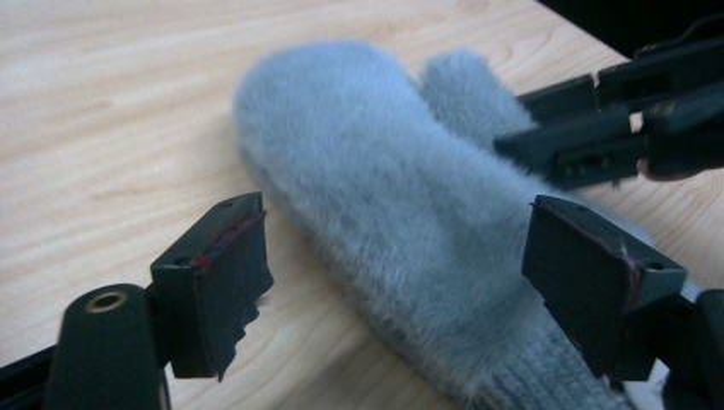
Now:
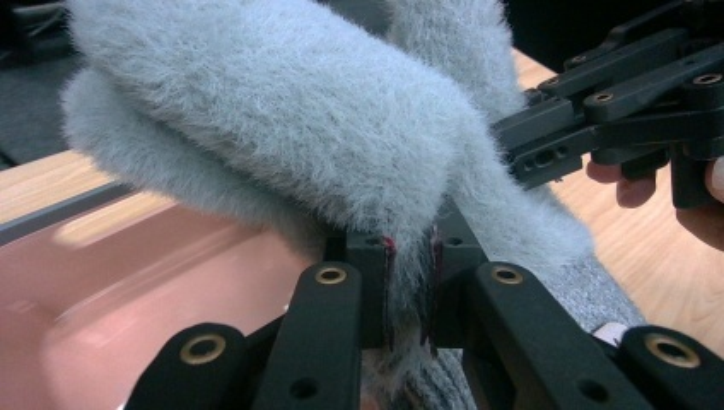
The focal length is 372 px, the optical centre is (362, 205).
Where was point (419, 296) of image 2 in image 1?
moved
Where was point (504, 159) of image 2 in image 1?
moved
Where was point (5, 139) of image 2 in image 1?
out of view
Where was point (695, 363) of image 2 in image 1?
on the gripper
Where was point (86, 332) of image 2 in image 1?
out of view
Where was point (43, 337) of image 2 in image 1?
out of view
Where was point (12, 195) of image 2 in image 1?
out of view
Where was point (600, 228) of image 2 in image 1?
hidden
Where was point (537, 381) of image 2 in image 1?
on the gripper
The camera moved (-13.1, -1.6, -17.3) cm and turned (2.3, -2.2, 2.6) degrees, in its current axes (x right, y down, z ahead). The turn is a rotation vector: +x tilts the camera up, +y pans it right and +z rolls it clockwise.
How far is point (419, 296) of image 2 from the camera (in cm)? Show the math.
In image 1: it moved, so can't triangulate
Estimated depth ≈ 8.9 cm
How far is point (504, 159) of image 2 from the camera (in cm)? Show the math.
In image 1: it moved, so can't triangulate
Estimated depth ≈ 10.4 cm
